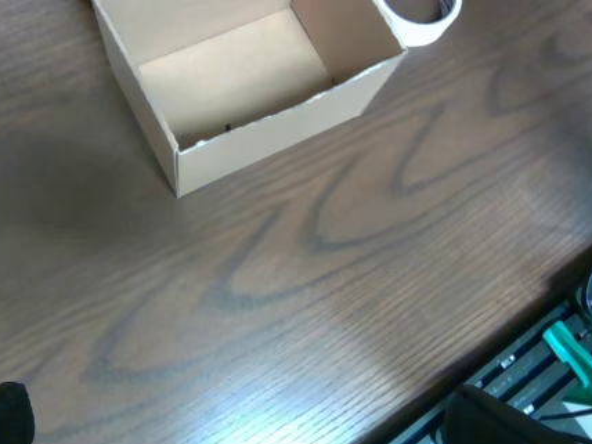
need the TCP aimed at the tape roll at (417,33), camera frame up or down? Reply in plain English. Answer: The gripper should go up.
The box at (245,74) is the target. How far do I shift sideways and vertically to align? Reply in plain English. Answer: Move 0.3 inches to the right and 1.4 inches up.
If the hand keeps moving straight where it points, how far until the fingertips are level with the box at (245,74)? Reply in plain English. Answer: 14.9 inches more.
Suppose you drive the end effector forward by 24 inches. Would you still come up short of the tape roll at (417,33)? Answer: no
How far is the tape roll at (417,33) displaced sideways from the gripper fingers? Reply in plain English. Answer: Looks like 6.8 inches to the right.
